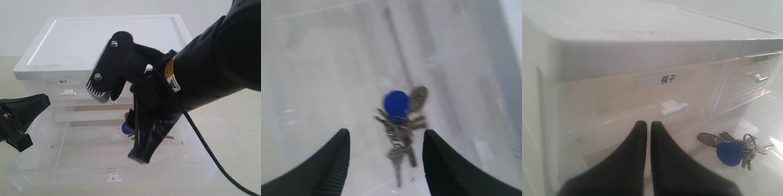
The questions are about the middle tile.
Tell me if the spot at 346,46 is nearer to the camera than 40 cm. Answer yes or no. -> Yes
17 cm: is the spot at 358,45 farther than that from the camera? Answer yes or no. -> Yes
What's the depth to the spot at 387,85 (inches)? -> 12.9 in
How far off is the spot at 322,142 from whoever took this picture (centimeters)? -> 28.2 cm
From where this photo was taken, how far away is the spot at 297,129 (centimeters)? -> 27.5 cm
